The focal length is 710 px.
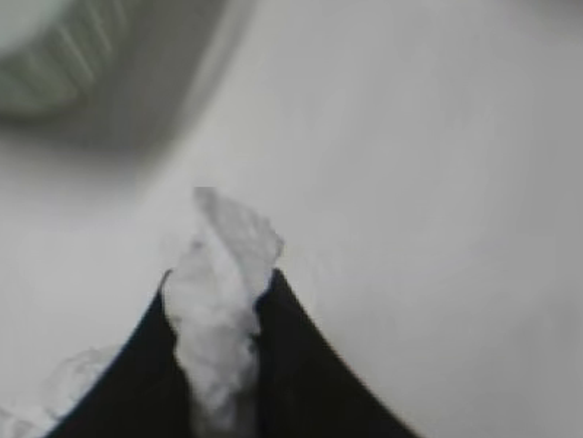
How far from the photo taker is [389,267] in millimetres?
241

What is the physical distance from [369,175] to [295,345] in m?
0.154

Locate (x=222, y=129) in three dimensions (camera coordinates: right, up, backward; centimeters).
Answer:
(-2.4, 3.1, -24.2)

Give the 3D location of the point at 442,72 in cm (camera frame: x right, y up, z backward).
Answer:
(5.1, 5.0, -24.6)

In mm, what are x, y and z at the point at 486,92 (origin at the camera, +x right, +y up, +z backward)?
(65, 43, -246)

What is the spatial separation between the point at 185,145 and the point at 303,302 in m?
0.066

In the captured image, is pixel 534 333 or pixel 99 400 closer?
pixel 99 400

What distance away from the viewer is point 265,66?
0.244 meters

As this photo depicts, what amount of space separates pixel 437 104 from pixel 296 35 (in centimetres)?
5.3

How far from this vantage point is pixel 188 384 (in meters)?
0.090

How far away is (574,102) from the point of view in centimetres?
24.8

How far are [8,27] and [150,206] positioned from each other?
0.296ft

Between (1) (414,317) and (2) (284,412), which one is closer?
(2) (284,412)

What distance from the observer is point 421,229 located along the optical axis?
9.56 inches

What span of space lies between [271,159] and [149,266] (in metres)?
0.055

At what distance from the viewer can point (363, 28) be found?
24.6cm

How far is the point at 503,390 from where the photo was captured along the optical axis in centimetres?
24.0

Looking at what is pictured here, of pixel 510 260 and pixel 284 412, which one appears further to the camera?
pixel 510 260

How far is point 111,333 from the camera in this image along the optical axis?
23.6cm

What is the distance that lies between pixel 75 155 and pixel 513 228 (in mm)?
149

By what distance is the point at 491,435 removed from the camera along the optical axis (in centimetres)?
23.9
